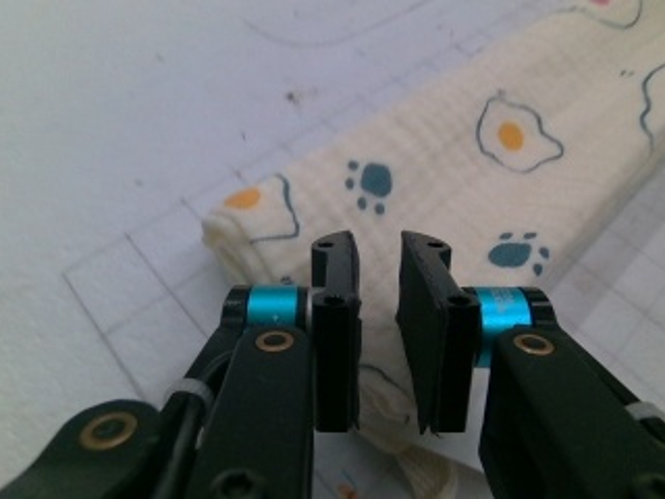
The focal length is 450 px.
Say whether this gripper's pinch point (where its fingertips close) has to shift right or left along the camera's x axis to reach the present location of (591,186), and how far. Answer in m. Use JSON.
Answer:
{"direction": "right", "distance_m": 0.064}

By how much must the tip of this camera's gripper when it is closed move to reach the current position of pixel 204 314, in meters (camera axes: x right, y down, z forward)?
(-0.044, 0.010, 0.009)

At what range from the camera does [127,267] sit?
0.422 ft

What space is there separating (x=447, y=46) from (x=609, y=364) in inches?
5.77

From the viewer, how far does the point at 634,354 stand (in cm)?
12.6

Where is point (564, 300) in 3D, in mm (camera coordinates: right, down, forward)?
(69, 15, 134)

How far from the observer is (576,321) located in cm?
13.0

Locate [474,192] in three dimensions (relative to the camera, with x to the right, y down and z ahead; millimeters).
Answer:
(38, -15, 120)

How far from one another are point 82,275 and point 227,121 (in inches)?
2.89

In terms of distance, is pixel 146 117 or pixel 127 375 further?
pixel 146 117

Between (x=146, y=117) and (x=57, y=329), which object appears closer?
(x=57, y=329)

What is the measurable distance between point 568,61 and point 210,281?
0.15 meters

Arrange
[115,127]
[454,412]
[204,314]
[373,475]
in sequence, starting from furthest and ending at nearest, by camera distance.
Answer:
[115,127]
[204,314]
[373,475]
[454,412]

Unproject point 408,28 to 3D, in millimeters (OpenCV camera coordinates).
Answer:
(35, -102, 206)

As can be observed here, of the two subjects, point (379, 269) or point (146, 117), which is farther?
point (146, 117)

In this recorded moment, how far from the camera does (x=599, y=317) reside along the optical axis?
132 mm

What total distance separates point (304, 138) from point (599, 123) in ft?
0.34

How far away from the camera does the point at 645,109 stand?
6.32 inches

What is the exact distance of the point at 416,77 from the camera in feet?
0.61

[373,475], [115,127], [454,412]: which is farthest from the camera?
[115,127]

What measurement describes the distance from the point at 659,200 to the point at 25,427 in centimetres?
20.5

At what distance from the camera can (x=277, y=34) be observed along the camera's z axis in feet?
0.64

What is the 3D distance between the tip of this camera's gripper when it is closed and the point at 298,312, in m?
0.04

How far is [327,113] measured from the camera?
171 millimetres

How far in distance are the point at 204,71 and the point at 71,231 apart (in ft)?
0.27

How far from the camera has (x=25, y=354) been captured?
113 mm

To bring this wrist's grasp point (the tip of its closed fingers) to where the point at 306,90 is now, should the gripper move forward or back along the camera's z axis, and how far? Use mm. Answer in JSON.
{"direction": "forward", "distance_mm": 63}
